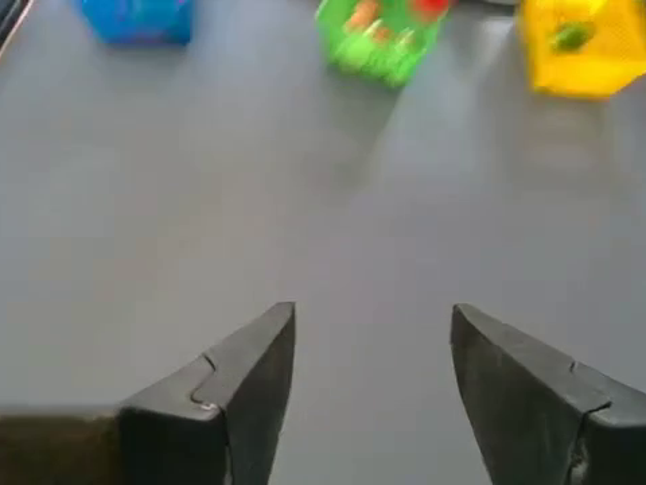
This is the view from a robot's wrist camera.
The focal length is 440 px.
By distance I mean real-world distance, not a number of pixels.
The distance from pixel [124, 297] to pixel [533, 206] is fourteen inches.
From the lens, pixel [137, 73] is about seventeen inches away.
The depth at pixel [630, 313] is fourteen inches.
